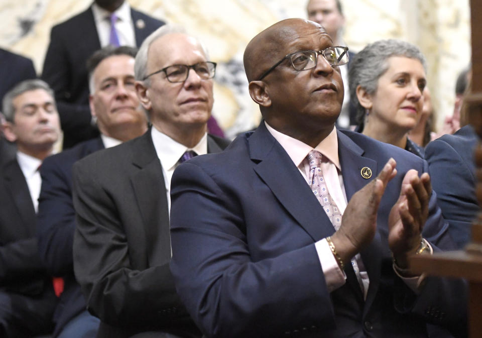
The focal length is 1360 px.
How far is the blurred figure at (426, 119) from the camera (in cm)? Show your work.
Opposite edges: (428, 89), (411, 140)
Real size ≈ 28.7 cm
Size in pixels = √((428 − 411)² + (140 − 89)²) = 54 px
Distance = focal length × real size / size in pixels = 1360 × 28.7 / 54 = 722.8 cm
